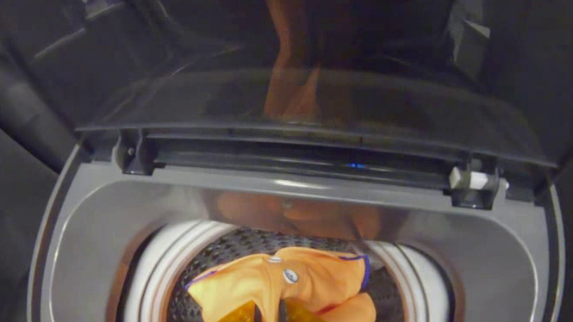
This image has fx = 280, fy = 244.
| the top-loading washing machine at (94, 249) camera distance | 176 millimeters. |
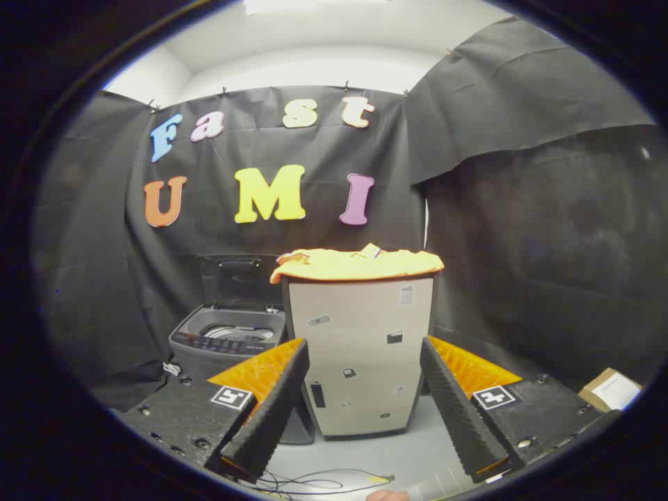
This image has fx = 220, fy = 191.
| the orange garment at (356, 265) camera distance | 532 millimeters. |
